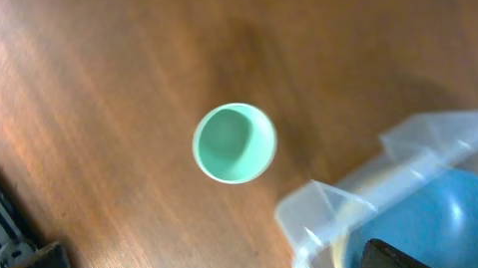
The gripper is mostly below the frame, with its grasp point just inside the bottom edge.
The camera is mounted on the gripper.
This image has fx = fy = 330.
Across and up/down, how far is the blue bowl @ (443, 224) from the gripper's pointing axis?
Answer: Move the gripper 290 mm to the right and 205 mm down.
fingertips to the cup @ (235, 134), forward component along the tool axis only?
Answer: Around 278 mm forward.
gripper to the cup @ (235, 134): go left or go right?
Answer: Looks like right.
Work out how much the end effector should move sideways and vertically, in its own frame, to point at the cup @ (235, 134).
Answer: In the end effector's frame, pointing the fingers straight at the cup @ (235, 134) calls for a shift of 17 mm to the right and 87 mm down.
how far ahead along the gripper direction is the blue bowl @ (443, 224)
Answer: Approximately 258 mm.
